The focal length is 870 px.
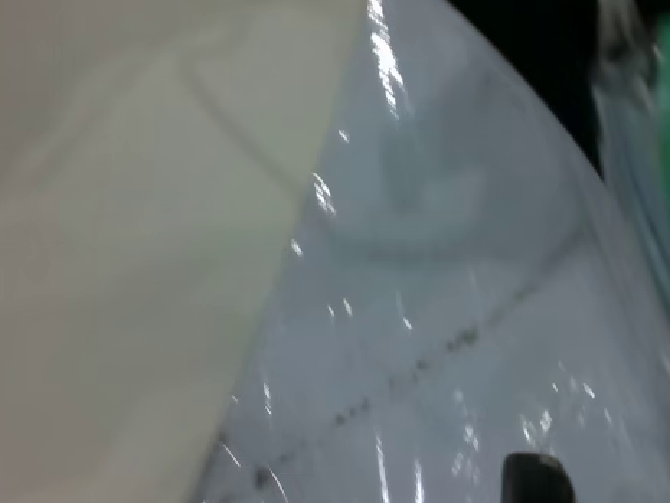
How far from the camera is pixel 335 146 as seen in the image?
0.321 m

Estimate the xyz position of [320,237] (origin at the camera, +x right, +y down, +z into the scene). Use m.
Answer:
(-0.005, -0.005, 0.313)

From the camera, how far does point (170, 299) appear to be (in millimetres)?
328

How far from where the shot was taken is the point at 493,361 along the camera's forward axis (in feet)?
0.913

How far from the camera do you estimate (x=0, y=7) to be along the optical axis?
40.0 cm

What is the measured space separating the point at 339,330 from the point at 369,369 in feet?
0.059

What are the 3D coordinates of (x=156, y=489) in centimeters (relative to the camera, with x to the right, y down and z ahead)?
(-6.2, 8.3, 30.9)

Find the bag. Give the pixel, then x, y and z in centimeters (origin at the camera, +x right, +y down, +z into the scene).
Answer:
(460, 353), at (4.1, 3.3, 28.3)

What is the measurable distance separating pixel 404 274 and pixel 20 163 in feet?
0.578

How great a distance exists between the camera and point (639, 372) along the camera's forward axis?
261 millimetres

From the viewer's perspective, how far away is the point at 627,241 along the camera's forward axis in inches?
10.78

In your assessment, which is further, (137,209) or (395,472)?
(137,209)

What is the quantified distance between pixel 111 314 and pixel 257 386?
2.70 inches

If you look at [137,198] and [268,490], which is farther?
[137,198]

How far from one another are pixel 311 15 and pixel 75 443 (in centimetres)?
18.3

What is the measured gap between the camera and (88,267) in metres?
0.345

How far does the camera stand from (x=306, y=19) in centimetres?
33.9
